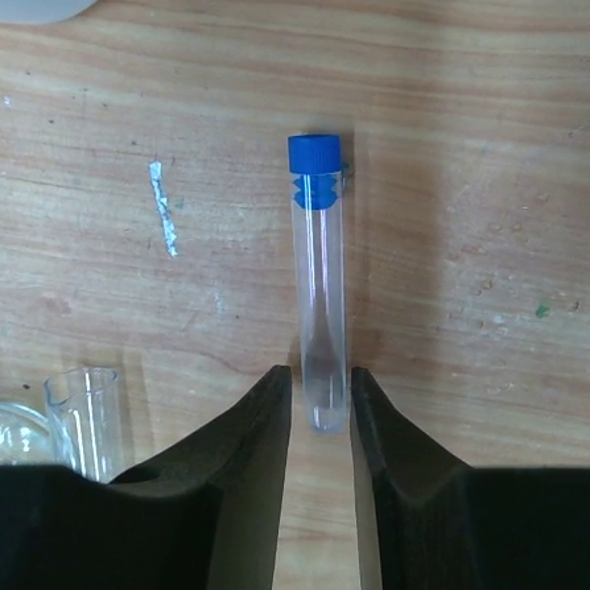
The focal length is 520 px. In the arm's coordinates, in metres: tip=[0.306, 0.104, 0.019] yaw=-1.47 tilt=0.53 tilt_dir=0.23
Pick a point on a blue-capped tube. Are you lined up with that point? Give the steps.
Blue-capped tube: at (314, 153)
Going straight down, the gripper lands at: (320, 377)
Error right in the picture: about -0.001 m
Error up in the picture: about 0.062 m
Picture right, in the arm's axes = (cos(yaw), sin(yaw)) = (cos(-1.47), sin(-1.47)) = (0.101, -0.995)
Picture up, in the arm's axes = (-sin(yaw), cos(yaw)) = (0.995, 0.101)
Move = error right * picture right + error up * picture up = -0.001 * (0.101, -0.995) + 0.062 * (0.995, 0.101) = (0.062, 0.007) m
Goal = tip + move = (0.306, 0.104) + (0.062, 0.007) = (0.368, 0.111) m
Distance to move = sqrt(0.062^2 + 0.007^2) = 0.062 m
Lined up (within 0.02 m)? 0.062 >= 0.02, so no
